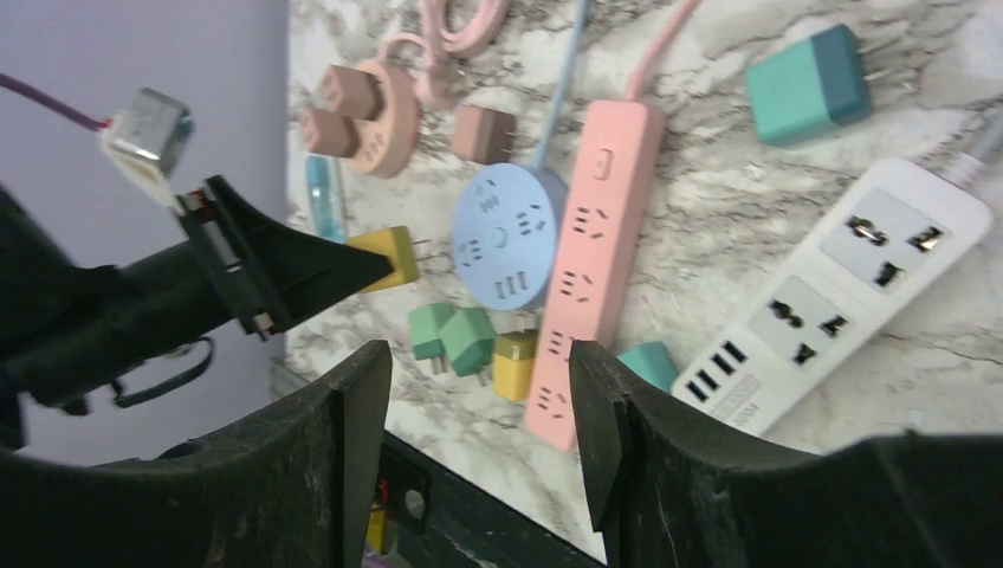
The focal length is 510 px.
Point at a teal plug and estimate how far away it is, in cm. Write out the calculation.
Pixel: (809, 91)
Opposite edges: (791, 46), (825, 132)
Size in the image = sqrt((825 - 791)^2 + (132 - 46)^2) = 92 px
Actual size: about 4.3 cm
Distance from the camera = focal length * actual size / size in the image = 510 * 4.3 / 92 = 23.8 cm
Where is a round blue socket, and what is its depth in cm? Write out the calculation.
Pixel: (510, 207)
Opposite edges: (491, 307), (518, 165)
Size in the image = sqrt((518 - 491)^2 + (307 - 165)^2) = 145 px
Actual size: about 10.6 cm
Distance from the camera = focal length * actual size / size in the image = 510 * 10.6 / 145 = 37.3 cm
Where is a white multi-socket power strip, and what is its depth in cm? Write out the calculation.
Pixel: (904, 225)
Opposite edges: (788, 258), (867, 337)
Size in the image = sqrt((867 - 788)^2 + (337 - 258)^2) = 112 px
Actual size: about 4.7 cm
Distance from the camera = focal length * actual size / size in the image = 510 * 4.7 / 112 = 21.4 cm
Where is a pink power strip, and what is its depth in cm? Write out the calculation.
Pixel: (625, 124)
Opposite edges: (551, 444), (630, 102)
Size in the image = sqrt((630 - 551)^2 + (444 - 102)^2) = 351 px
Actual size: about 22.8 cm
Distance from the camera = focal length * actual size / size in the image = 510 * 22.8 / 351 = 33.1 cm
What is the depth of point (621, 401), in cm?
9.6
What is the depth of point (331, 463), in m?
0.09
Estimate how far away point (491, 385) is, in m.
0.43
